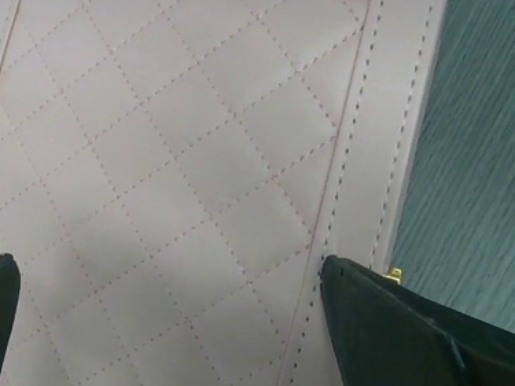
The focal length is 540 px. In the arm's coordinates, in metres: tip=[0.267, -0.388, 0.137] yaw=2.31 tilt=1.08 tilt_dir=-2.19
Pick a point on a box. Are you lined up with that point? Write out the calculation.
Box: at (183, 188)
Going straight down, the gripper lands at: (190, 272)
Offset right in the image ≈ -0.002 m
Offset up in the image ≈ 0.026 m
Image right, in the arm's axes = (cos(yaw), sin(yaw)) = (cos(2.31), sin(2.31)) = (-0.674, 0.739)
Image up, in the arm's axes = (-sin(yaw), cos(yaw)) = (-0.739, -0.674)
Move = offset right × image right + offset up × image up = -0.002 × (-0.674, 0.739) + 0.026 × (-0.739, -0.674) = (-0.018, -0.019) m
Target = tip + move = (0.267, -0.388) + (-0.018, -0.019) = (0.249, -0.407) m
Distance to move = √((-0.018)² + (-0.019)²) = 0.026 m
Lined up (within 0.02 m)? 0.026 ≥ 0.02, so no
